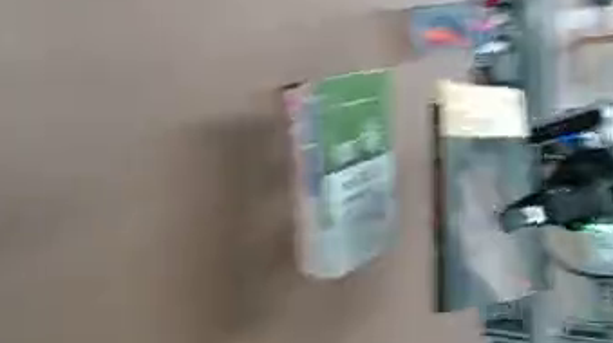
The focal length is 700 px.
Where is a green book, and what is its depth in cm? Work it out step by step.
Location: (342, 112)
Edge pixels: (336, 77), (352, 270)
Apparent size = √((352 - 336)² + (270 - 77)²) = 194 px
True size ≈ 23.8 cm
Depth = focal length · true size / apparent size = 700 · 23.8 / 194 = 85.9 cm
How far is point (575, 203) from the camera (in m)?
0.72
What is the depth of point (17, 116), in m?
0.52
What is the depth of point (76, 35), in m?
0.56
